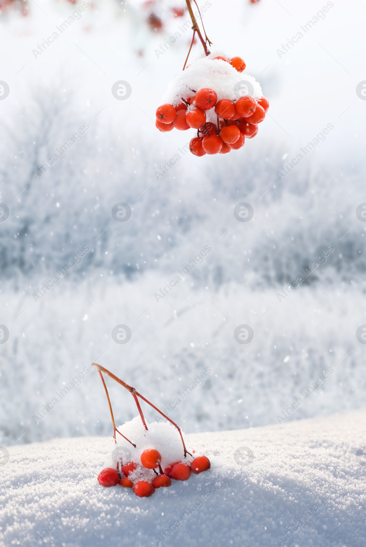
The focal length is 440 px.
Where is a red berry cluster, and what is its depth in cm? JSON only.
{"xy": [159, 478], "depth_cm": 20.4}
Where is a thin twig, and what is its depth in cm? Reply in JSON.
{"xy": [190, 49], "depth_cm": 17.6}
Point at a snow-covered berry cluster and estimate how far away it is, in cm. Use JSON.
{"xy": [213, 105], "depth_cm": 18.1}
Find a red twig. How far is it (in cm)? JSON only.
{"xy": [135, 396], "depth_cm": 19.3}
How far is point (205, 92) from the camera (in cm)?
17.6
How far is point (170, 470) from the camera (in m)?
0.21
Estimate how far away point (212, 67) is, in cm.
18.4
